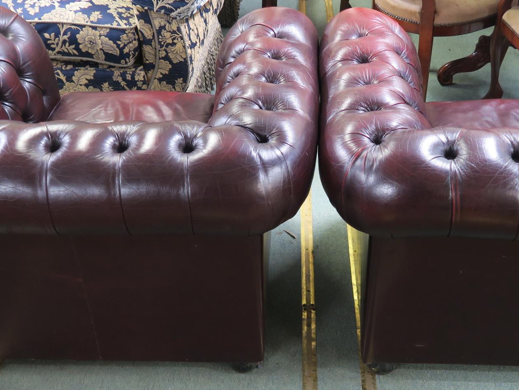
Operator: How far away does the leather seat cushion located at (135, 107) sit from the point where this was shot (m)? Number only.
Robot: 2.18
